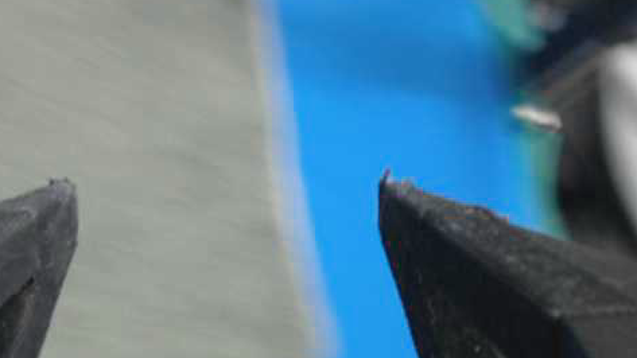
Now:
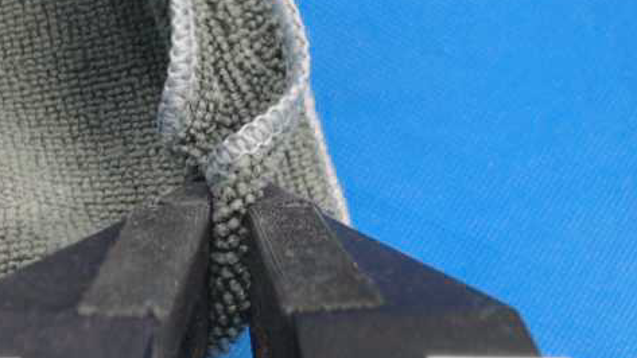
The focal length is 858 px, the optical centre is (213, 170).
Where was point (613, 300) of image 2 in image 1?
out of view
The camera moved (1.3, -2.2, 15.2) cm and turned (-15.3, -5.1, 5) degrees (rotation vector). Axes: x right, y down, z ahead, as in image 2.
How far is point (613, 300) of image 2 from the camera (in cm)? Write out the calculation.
Match in image 1: out of view, so can't triangulate
Estimated depth ≈ 17.6 cm
